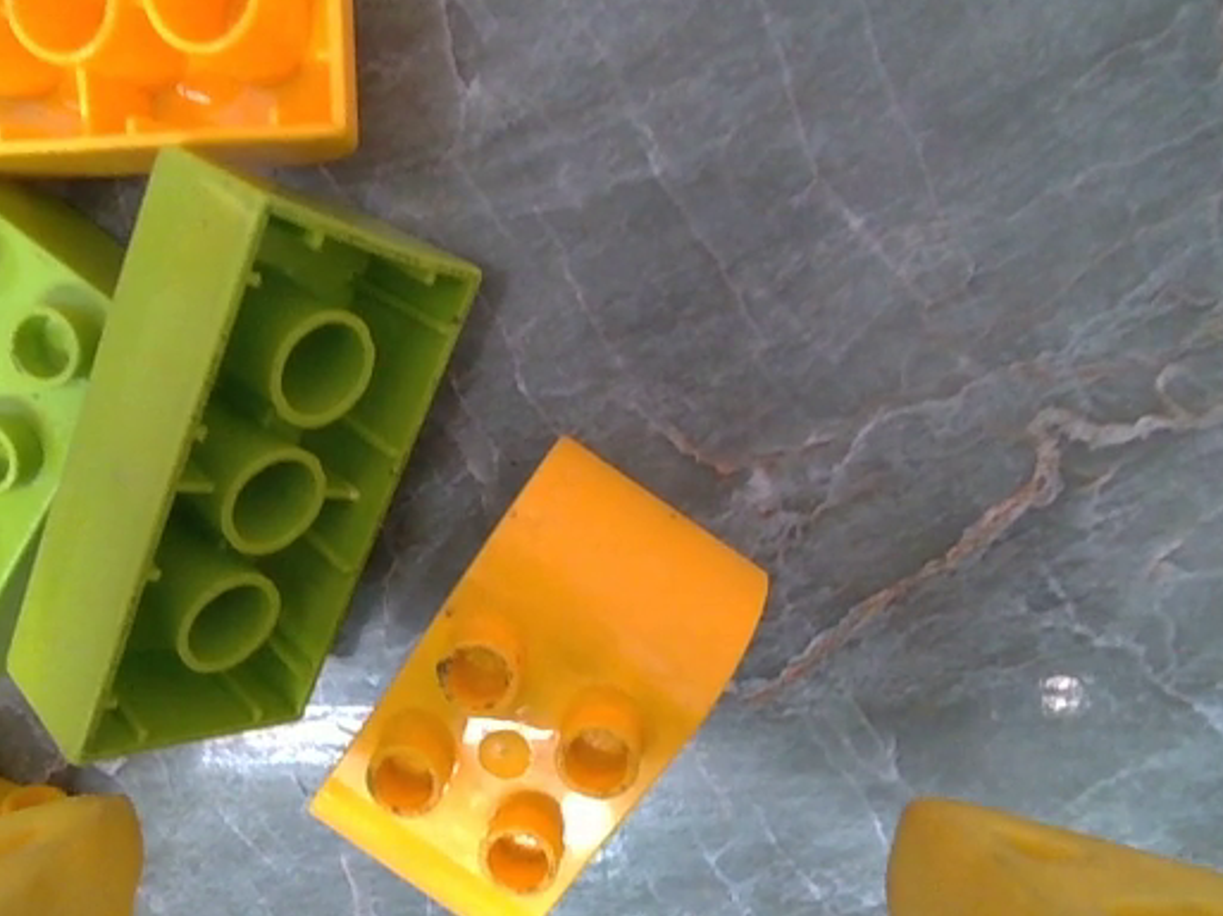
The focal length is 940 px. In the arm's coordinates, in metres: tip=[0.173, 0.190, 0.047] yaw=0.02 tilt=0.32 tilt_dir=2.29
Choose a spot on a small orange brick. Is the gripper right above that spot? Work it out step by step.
Small orange brick: pixel (542, 692)
Spot straight below the gripper: (543, 776)
Offset right in the image: about -0.001 m
Offset up in the image: about 0.010 m
Image right, in the arm's axes = (cos(yaw), sin(yaw)) = (cos(0.02), sin(0.02)) = (1.000, 0.020)
Image up, in the arm's axes = (-sin(yaw), cos(yaw)) = (-0.020, 1.000)
Move = offset right * image right + offset up * image up = -0.001 * (1.000, 0.020) + 0.010 * (-0.020, 1.000) = (-0.001, 0.010) m
Goal = tip + move = (0.173, 0.190) + (-0.001, 0.010) = (0.172, 0.200) m
Distance to move = sqrt((-0.001)^2 + 0.010^2) = 0.010 m
Lined up (within 0.02 m)? 0.010 < 0.02, so yes
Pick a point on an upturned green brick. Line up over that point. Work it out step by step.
Upturned green brick: pixel (246, 528)
Spot straight below the gripper: (543, 776)
Offset right in the image: about -0.033 m
Offset up in the image: about 0.029 m
Image right, in the arm's axes = (cos(yaw), sin(yaw)) = (cos(0.02), sin(0.02)) = (1.000, 0.020)
Image up, in the arm's axes = (-sin(yaw), cos(yaw)) = (-0.020, 1.000)
Move = offset right * image right + offset up * image up = -0.033 * (1.000, 0.020) + 0.029 * (-0.020, 1.000) = (-0.034, 0.028) m
Goal = tip + move = (0.173, 0.190) + (-0.034, 0.028) = (0.139, 0.218) m
Distance to move = sqrt((-0.034)^2 + 0.028^2) = 0.044 m
Lined up before the move (within 0.02 m)? 0.044 >= 0.02, so no
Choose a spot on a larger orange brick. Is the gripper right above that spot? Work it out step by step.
Larger orange brick: pixel (65, 36)
Spot straight below the gripper: (543, 776)
Offset right in the image: about -0.052 m
Offset up in the image: about 0.082 m
Image right, in the arm's axes = (cos(yaw), sin(yaw)) = (cos(0.02), sin(0.02)) = (1.000, 0.020)
Image up, in the arm's axes = (-sin(yaw), cos(yaw)) = (-0.020, 1.000)
Move = offset right * image right + offset up * image up = -0.052 * (1.000, 0.020) + 0.082 * (-0.020, 1.000) = (-0.054, 0.081) m
Goal = tip + move = (0.173, 0.190) + (-0.054, 0.081) = (0.119, 0.271) m
Distance to move = sqrt((-0.054)^2 + 0.081^2) = 0.097 m
Lined up (within 0.02 m)? 0.097 >= 0.02, so no
